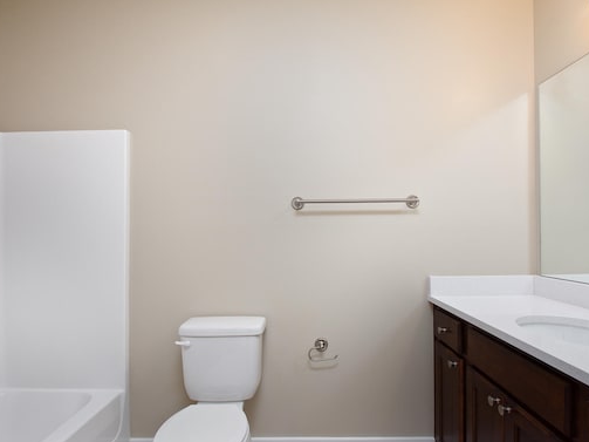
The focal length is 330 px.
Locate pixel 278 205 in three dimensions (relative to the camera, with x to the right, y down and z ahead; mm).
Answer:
(-84, -77, 1719)

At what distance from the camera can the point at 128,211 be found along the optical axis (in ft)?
5.68

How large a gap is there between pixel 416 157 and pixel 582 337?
102 centimetres

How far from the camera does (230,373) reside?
154 cm

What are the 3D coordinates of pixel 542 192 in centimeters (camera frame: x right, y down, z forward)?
(126, -14, 164)

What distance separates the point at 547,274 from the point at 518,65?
109 centimetres

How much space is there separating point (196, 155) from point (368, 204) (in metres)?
0.94

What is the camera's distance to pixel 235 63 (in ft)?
5.74

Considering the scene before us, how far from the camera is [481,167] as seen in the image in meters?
1.69

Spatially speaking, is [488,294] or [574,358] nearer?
[574,358]

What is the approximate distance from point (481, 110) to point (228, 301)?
5.41 ft

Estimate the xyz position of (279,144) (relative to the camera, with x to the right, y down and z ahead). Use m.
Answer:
(-0.08, -0.40, 1.73)

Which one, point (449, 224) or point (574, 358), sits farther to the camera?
point (449, 224)

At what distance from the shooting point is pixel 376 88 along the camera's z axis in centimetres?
172

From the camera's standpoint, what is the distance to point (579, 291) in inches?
54.2

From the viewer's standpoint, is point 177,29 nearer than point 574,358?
No

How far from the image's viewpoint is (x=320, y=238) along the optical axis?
1707 mm

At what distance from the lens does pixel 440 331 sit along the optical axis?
1.54m

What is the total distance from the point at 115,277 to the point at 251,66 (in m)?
1.30

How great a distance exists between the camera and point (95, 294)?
1715mm

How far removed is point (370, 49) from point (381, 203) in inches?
31.5
